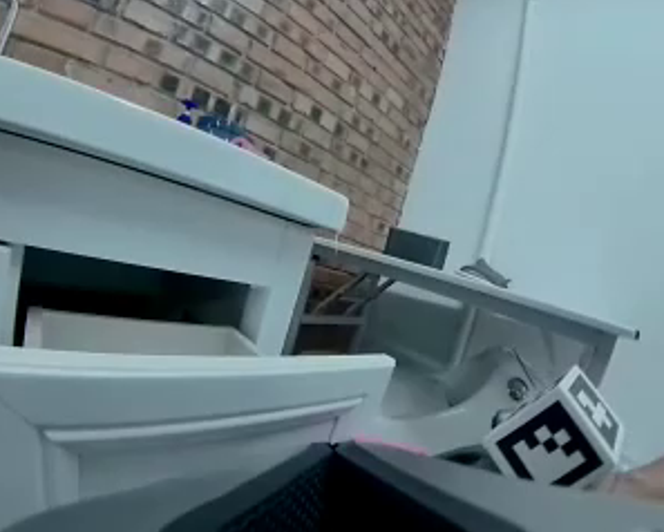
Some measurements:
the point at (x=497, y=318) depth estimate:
103 centimetres
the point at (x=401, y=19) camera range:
113 centimetres
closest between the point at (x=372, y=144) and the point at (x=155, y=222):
the point at (x=155, y=222)
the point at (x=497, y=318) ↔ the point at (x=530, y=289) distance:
15 centimetres
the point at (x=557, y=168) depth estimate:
102 centimetres
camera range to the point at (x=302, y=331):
106 centimetres
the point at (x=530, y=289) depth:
103 centimetres
